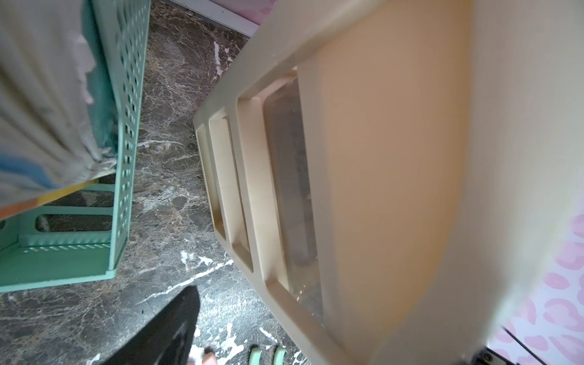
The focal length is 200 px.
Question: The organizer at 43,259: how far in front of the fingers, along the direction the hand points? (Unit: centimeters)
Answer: 6.1

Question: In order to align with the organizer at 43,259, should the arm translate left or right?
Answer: left

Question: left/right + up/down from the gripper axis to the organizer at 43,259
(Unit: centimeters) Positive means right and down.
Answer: -20.0, 4.1

